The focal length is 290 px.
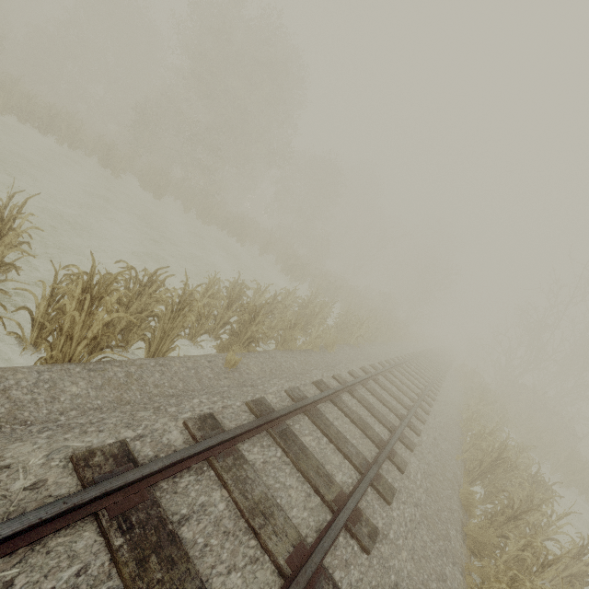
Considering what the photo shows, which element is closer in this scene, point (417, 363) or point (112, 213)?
point (112, 213)

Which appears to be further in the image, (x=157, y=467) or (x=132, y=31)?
(x=132, y=31)

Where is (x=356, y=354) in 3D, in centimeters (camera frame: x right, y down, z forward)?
(252, 245, 1196)

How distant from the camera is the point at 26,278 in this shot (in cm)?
609

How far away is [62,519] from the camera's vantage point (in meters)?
2.17

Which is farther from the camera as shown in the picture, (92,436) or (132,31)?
(132,31)

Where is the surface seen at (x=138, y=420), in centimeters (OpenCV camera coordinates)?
(-179, 145, 339)

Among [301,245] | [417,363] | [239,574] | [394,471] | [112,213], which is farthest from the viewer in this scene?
[301,245]

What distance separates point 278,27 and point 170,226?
1691 centimetres

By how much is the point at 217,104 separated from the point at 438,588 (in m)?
25.5

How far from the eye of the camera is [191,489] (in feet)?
9.94

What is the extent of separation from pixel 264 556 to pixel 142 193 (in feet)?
66.7

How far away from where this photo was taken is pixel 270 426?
4.49m

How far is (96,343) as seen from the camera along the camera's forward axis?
4.57 m

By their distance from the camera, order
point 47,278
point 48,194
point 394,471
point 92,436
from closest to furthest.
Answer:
point 92,436
point 394,471
point 47,278
point 48,194

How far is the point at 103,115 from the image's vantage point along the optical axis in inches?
1127

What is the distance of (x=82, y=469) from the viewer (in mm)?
2555

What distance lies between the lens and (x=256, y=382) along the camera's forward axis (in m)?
5.67

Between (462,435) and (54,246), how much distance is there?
14989mm

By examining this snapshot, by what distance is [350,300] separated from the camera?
2136cm

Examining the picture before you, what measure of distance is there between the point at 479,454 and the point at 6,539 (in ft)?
37.9
